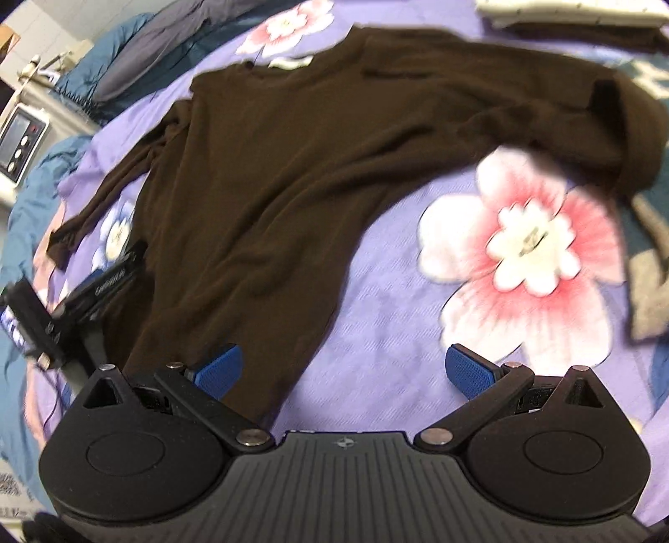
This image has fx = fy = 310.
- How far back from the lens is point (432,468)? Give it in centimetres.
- 4.8 cm
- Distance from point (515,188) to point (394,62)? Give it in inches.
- 6.6 in
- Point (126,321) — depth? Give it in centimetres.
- 28.0 cm
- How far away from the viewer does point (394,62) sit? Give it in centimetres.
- 24.9 cm
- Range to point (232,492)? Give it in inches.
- 1.6 in
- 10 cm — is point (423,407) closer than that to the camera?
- No
